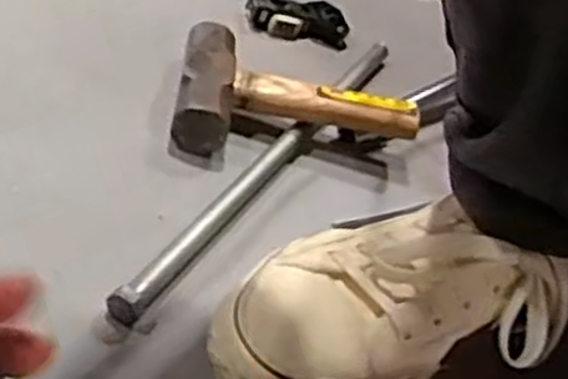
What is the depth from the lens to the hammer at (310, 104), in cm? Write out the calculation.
Edge pixels: (179, 84), (419, 130)
Physical size parallel to the image plane ≈ 17.1 cm
Apparent size = √((419 − 179)² + (130 − 84)²) = 244 px
Focal length ≈ 880 px
Depth = focal length × physical size ÷ apparent size = 880 × 17.1 ÷ 244 = 61.7 cm
